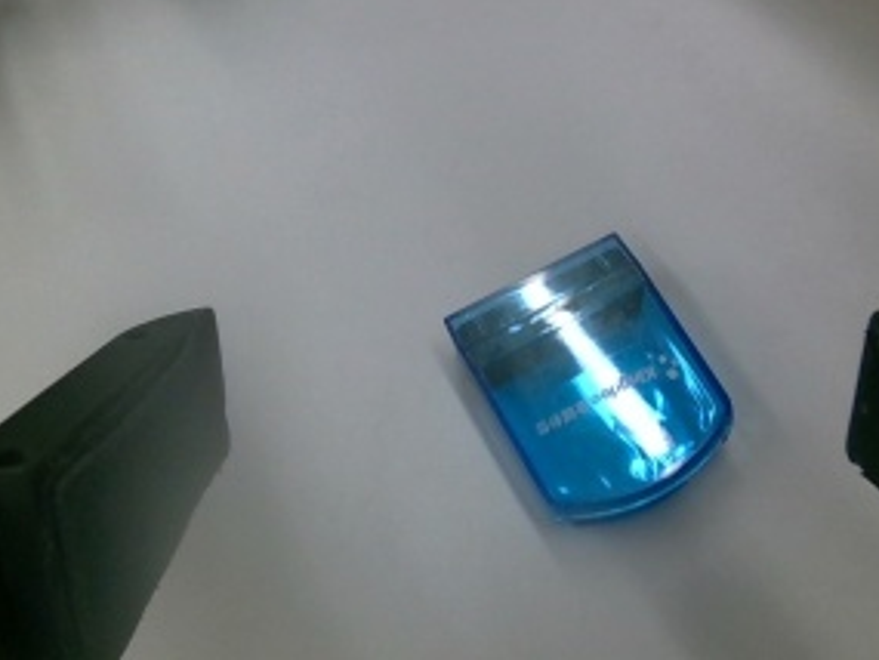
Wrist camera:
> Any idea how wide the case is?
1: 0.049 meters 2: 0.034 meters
1
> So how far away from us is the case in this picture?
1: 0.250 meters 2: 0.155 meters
2
